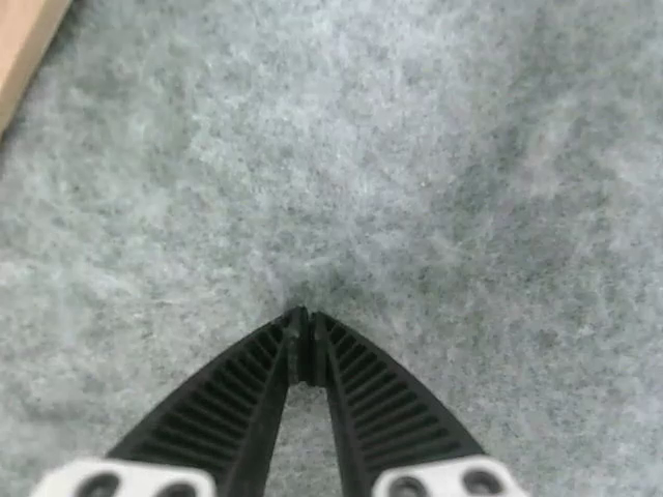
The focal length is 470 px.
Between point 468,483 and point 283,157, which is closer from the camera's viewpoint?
point 468,483

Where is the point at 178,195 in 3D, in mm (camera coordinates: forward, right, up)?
(114, -40, 13)

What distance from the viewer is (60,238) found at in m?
0.112

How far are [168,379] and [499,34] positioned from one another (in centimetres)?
12.1

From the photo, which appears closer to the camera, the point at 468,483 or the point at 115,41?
the point at 468,483

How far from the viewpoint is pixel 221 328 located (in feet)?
0.389

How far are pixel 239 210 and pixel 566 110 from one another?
88 mm

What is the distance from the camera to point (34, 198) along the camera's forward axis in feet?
0.363

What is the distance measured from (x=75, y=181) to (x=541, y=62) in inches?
4.69

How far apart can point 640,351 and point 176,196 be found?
0.132m

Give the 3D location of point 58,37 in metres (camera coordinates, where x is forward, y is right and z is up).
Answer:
(0.108, -0.065, 0.049)

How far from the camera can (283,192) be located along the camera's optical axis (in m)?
0.117

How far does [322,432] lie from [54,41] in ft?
0.380

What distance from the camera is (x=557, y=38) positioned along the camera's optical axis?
12.0 cm

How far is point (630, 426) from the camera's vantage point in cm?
13.4

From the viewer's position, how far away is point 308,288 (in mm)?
120

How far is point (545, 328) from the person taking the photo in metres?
0.128

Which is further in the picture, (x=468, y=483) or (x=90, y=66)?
(x=90, y=66)

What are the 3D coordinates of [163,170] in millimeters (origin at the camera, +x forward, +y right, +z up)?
(113, -43, 19)

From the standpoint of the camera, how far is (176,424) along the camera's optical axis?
0.277 feet

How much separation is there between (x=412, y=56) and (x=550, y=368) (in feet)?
0.299
